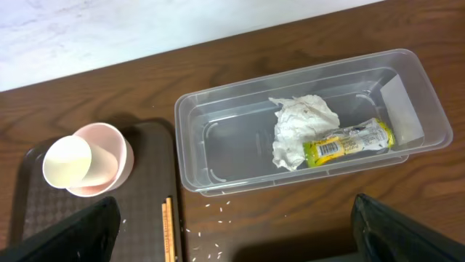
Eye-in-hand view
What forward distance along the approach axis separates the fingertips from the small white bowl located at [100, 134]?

about 288 mm

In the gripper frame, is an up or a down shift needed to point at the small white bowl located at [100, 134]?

down

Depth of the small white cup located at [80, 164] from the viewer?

about 338 mm

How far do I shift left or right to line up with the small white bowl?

left by 223 mm

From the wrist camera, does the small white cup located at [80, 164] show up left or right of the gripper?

left

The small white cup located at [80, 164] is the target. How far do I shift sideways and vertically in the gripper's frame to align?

left by 219 mm, down by 115 mm

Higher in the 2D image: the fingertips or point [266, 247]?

the fingertips

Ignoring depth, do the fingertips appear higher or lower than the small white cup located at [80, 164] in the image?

lower

